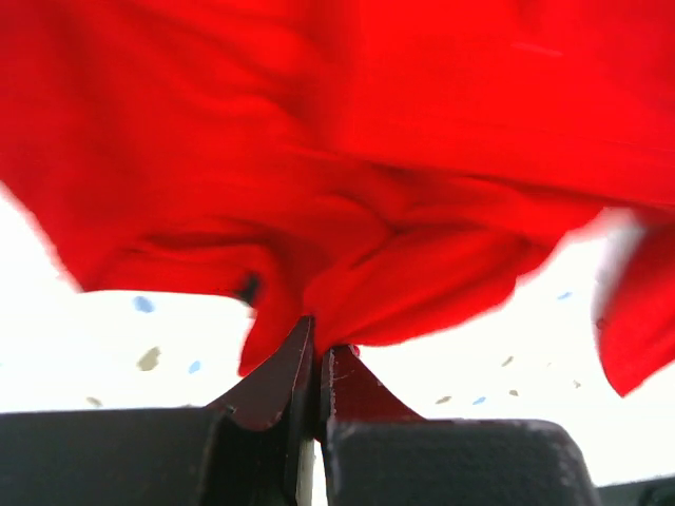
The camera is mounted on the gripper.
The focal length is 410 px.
In this image, the depth of the surface at <69, 260> is roughly 7.5 inches.
The surface at <526, 182> sits 8.5 inches from the camera.
Looking at the surface at <544, 240> and the surface at <228, 155>, the one further back is the surface at <544, 240>.
The z-distance from the camera to the surface at <368, 54> is 7.2 inches.
